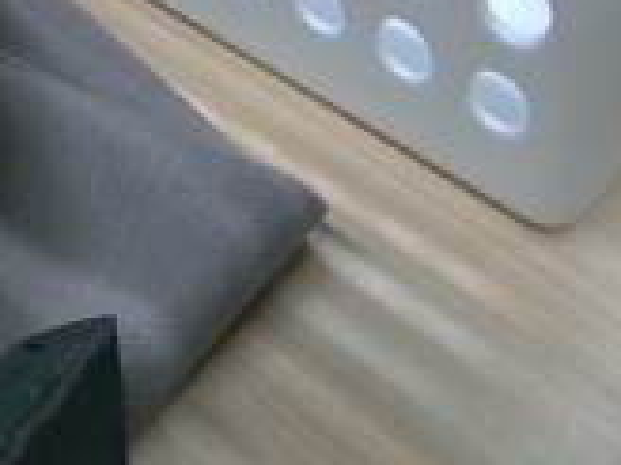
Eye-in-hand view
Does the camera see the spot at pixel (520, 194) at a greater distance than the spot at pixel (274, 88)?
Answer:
Nope.
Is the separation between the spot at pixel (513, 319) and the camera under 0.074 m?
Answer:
Nope.
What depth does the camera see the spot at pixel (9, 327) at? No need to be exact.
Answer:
0.10 m.
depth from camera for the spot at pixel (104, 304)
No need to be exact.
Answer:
0.11 m.
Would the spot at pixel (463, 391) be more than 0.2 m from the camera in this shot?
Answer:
Nope.
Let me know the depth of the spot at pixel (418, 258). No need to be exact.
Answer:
0.12 m.
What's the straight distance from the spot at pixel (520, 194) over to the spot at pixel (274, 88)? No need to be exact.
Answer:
0.05 m.
